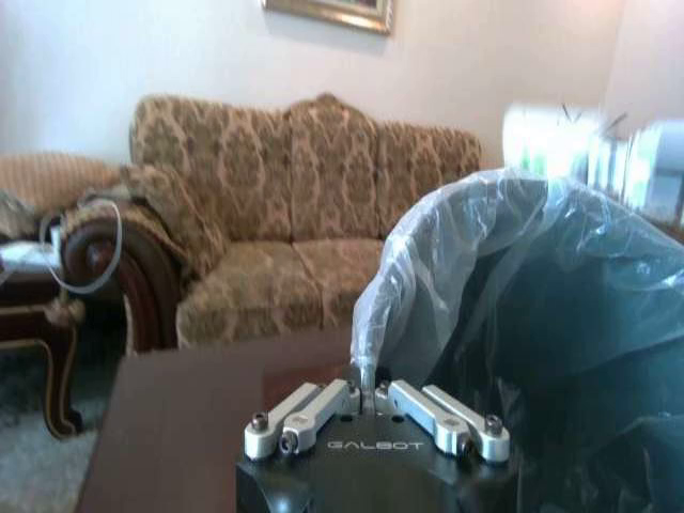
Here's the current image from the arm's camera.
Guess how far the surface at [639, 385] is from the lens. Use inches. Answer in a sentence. The z-distance from the camera to the surface at [639, 385] is 11 in.
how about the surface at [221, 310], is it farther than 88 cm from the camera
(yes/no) yes
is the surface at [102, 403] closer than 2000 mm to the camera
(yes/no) yes
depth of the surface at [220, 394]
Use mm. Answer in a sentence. Relative to the camera, the surface at [220, 394] sits at a depth of 751 mm.
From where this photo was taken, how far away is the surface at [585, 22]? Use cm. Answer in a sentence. From where the picture was taken, the surface at [585, 22] is about 281 cm away.
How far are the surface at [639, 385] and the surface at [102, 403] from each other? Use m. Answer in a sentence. The distance of the surface at [639, 385] from the surface at [102, 403] is about 1.67 m.
